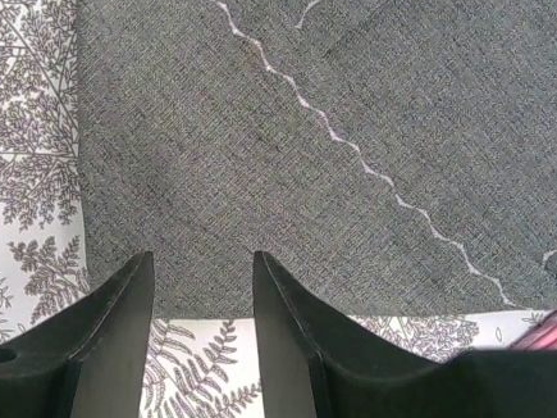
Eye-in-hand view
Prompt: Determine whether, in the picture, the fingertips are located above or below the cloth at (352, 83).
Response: below

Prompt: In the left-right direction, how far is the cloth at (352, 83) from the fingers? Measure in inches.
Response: right: 2.9 inches

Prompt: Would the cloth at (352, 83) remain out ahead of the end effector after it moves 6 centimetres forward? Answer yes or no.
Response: yes

